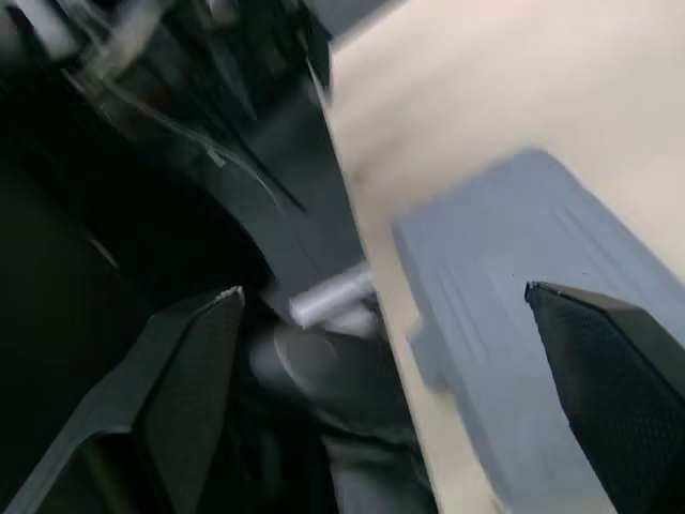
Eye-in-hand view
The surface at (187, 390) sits 6.9 cm from the camera.
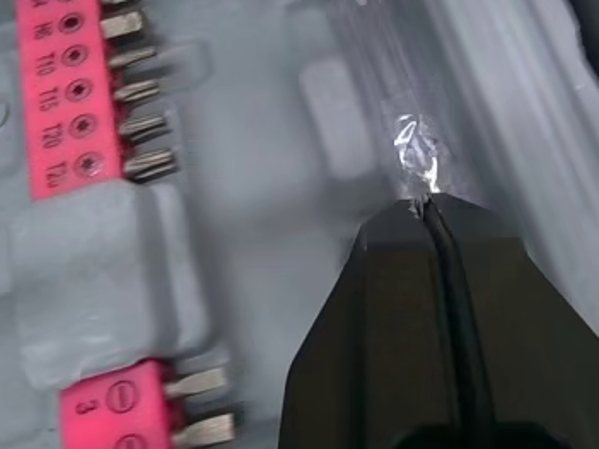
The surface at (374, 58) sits 12.2 cm from the camera.
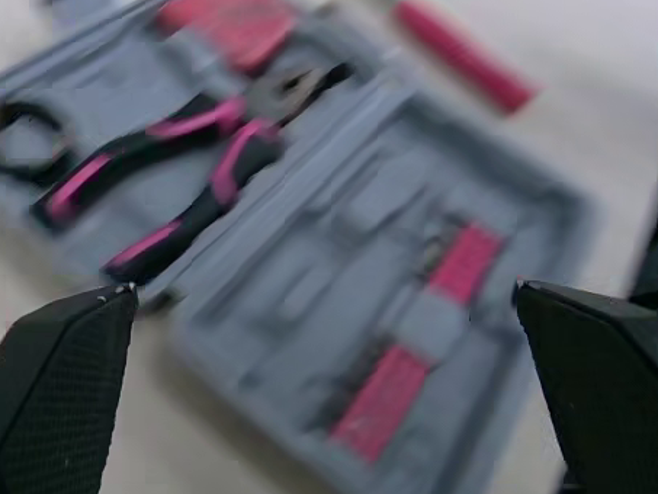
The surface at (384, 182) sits 30.0 cm from the camera.
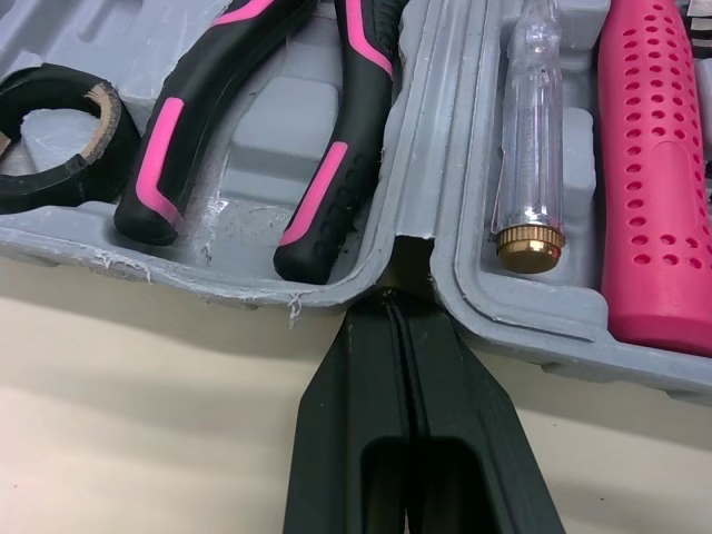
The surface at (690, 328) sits 7.3 cm from the camera.
